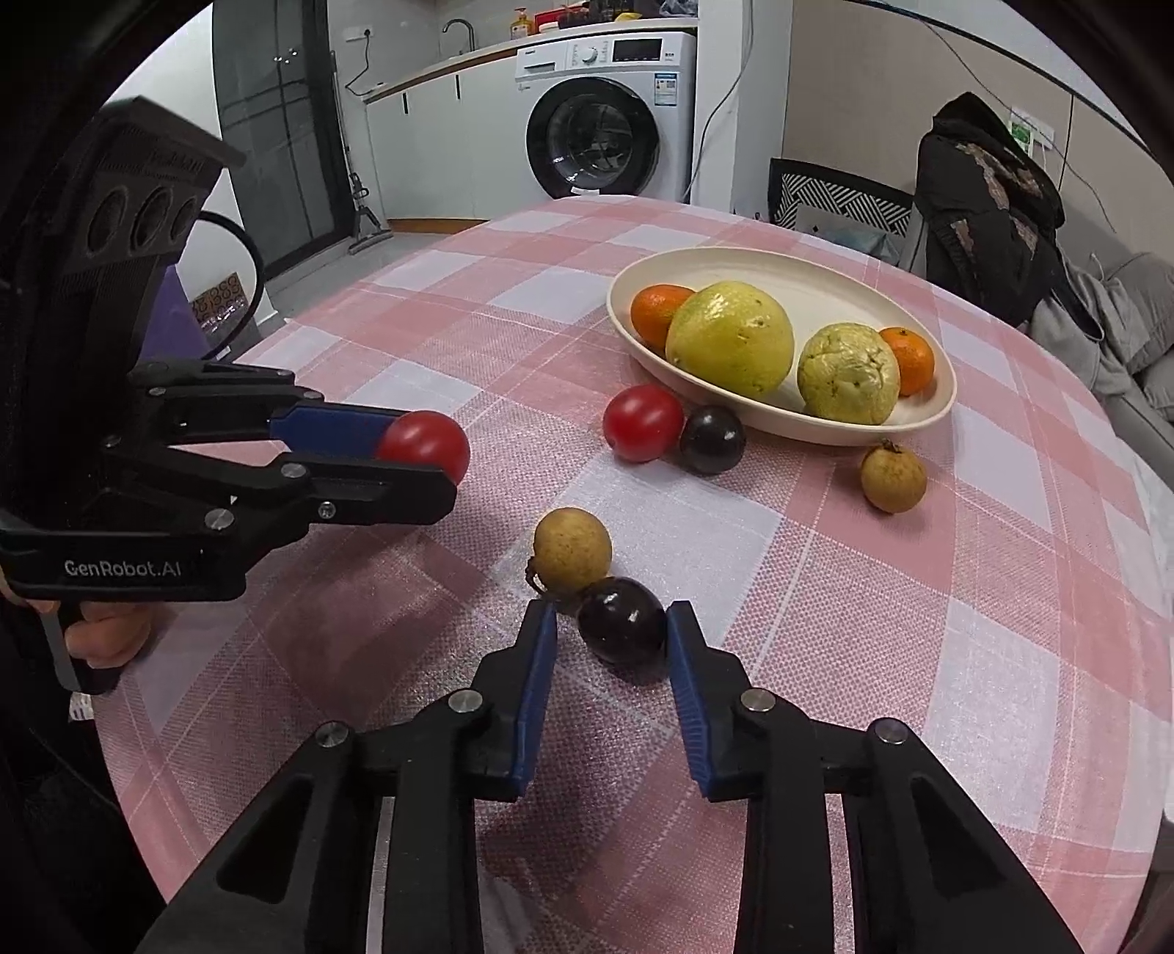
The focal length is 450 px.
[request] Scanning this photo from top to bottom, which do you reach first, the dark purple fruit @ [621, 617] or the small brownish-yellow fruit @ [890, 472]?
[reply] the small brownish-yellow fruit
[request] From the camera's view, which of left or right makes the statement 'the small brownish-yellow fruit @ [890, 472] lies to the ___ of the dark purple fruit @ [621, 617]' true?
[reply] right
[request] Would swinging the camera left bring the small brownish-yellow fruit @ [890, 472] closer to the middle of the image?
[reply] no
